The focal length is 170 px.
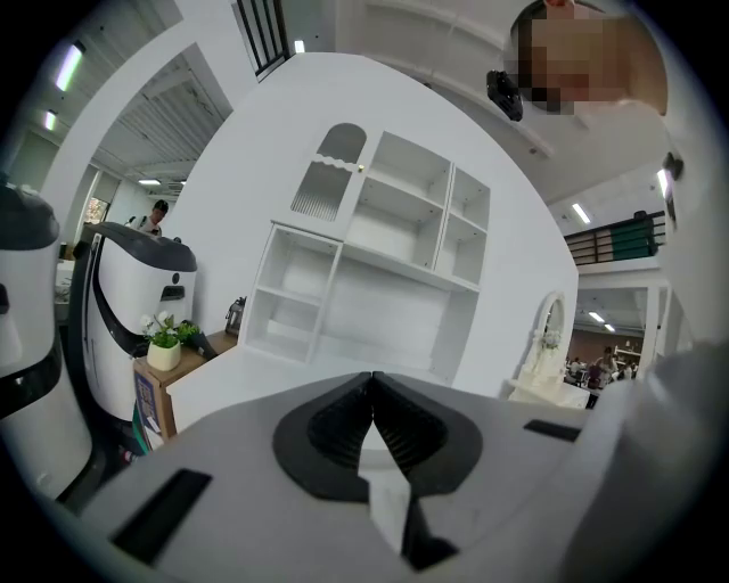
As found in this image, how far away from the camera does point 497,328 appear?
1037 millimetres

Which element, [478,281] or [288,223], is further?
[478,281]

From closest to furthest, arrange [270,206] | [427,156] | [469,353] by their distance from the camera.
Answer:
[427,156] → [270,206] → [469,353]

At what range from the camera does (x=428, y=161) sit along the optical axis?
78.5 centimetres

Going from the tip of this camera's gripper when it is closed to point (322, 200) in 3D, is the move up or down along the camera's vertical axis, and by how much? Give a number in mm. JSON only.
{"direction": "up", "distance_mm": 403}

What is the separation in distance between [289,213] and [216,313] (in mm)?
792

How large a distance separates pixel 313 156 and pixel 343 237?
1.300 ft

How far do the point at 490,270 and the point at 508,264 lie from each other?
0.213 meters

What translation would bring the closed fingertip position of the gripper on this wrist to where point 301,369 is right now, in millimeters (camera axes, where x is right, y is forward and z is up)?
(-262, 471, -242)

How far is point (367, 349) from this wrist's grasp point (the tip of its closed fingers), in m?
0.831

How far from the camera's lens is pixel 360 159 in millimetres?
638

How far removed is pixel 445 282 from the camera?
2.659ft

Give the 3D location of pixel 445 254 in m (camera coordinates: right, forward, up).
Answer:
(0.471, 0.998, 0.221)

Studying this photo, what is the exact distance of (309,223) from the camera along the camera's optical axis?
0.605m

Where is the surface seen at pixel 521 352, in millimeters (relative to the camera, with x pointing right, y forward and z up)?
(1244, 1095, -513)

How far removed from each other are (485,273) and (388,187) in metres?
0.836

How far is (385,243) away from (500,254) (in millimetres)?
856

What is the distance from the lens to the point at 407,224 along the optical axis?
3.116 feet

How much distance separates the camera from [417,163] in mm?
830

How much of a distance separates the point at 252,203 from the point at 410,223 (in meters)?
0.959

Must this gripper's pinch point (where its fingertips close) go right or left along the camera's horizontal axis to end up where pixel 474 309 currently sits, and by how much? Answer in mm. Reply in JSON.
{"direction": "right", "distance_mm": 516}

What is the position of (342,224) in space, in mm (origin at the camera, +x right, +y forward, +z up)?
(-104, 627, 250)

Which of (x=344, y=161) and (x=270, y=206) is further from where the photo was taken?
(x=270, y=206)

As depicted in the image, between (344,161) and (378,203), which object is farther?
(378,203)

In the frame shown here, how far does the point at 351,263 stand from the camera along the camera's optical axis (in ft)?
3.087

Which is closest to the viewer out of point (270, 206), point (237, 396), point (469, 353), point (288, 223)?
point (237, 396)

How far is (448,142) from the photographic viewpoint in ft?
3.352
